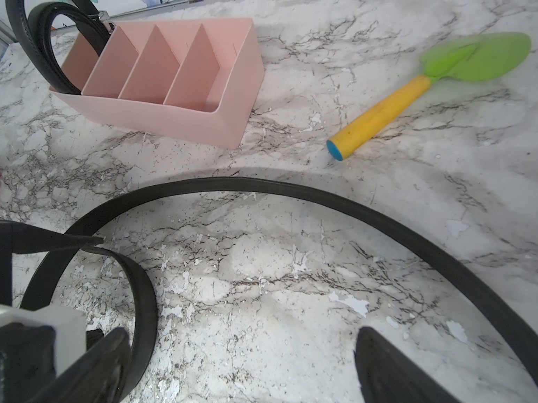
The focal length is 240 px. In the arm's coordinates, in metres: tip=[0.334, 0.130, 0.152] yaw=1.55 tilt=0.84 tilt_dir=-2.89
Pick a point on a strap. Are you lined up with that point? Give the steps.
Strap: pixel (102, 214)
Where the gripper would land if it went straight down: (279, 316)
Offset right in the picture ≈ -0.233 m
Offset up in the picture ≈ 0.112 m
Picture right, in the arm's axes = (cos(yaw), sin(yaw)) = (cos(1.55), sin(1.55)) = (0.021, 1.000)
Picture up, in the arm's axes = (-sin(yaw), cos(yaw)) = (-1.000, 0.021)
Move = offset right × picture right + offset up × picture up = -0.233 × (0.021, 1.000) + 0.112 × (-1.000, 0.021) = (-0.117, -0.231) m
New position = tip + move = (0.334, 0.130) + (-0.117, -0.231) = (0.217, -0.101) m
Distance to move = √((-0.117)² + (-0.231)²) = 0.259 m
Lined up (within 0.02 m)? 0.259 ≥ 0.02, so no
